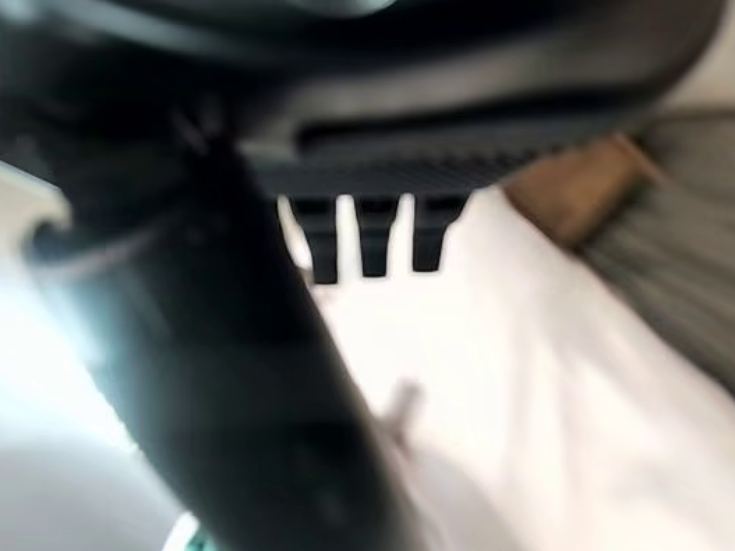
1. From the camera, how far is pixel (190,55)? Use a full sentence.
Pixel (190,55) is at a depth of 1.8 inches.
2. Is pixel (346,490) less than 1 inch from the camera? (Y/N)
N
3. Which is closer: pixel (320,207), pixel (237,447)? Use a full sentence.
Between pixel (320,207) and pixel (237,447), the one closer to the camera is pixel (237,447).
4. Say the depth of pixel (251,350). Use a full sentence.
The range from the camera to pixel (251,350) is 2.1 inches.
